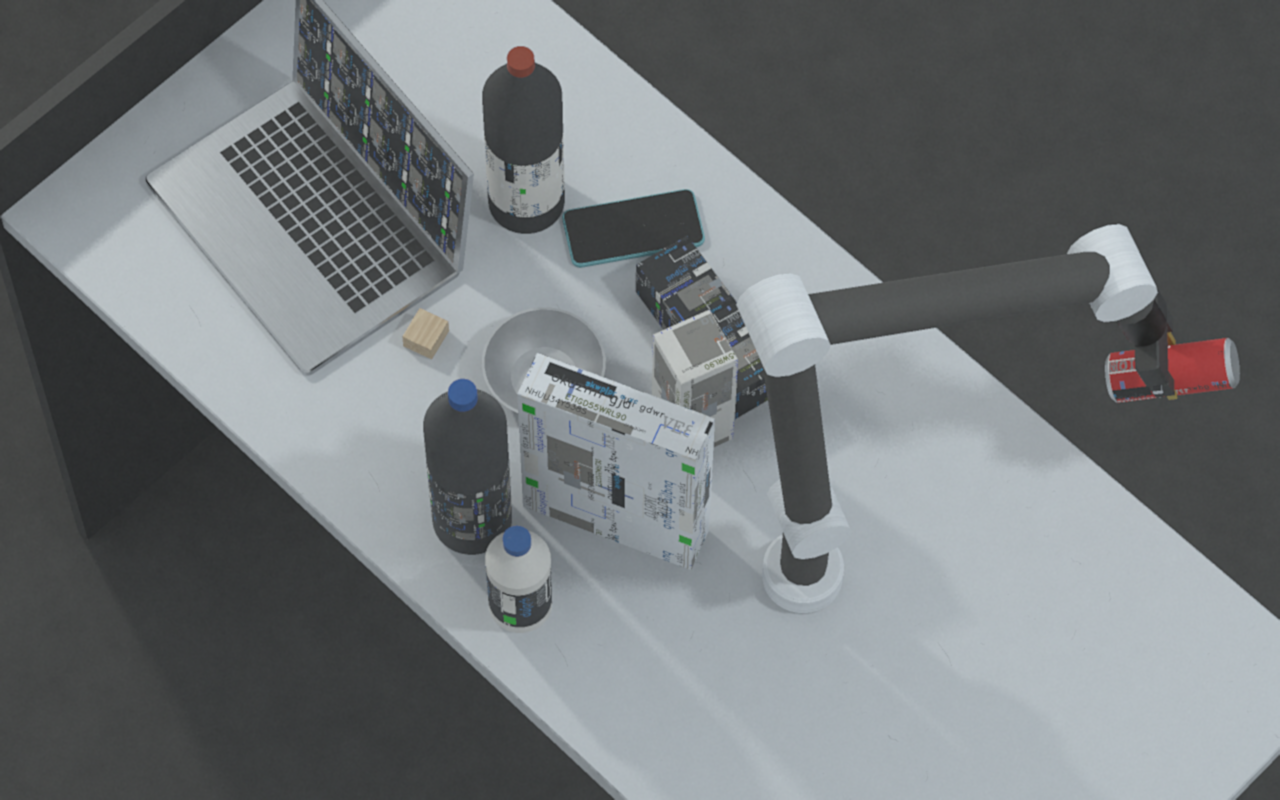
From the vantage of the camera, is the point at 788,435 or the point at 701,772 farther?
the point at 701,772

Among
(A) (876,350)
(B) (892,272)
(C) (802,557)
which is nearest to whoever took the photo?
(C) (802,557)

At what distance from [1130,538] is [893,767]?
37.9cm

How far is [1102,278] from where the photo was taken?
151.46 inches

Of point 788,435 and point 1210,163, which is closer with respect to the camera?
point 788,435

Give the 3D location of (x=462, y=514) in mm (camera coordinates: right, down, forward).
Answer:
(-189, 122, 4145)

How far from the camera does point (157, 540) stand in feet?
17.086

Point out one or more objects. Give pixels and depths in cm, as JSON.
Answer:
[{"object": "box", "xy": [697, 371], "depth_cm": 412.1}]

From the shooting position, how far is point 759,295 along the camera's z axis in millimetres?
3641

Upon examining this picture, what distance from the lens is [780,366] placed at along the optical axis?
11.969ft

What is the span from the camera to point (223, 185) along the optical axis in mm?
4428

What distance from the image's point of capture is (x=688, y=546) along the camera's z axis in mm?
4178

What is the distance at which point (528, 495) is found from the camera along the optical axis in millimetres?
4231

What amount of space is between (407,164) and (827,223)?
47.74 inches

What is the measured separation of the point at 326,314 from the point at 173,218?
22.2cm

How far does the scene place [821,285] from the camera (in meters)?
4.389

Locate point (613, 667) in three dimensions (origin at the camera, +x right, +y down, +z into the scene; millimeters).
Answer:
(-29, 288, 4180)

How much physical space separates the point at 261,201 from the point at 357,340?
0.210m
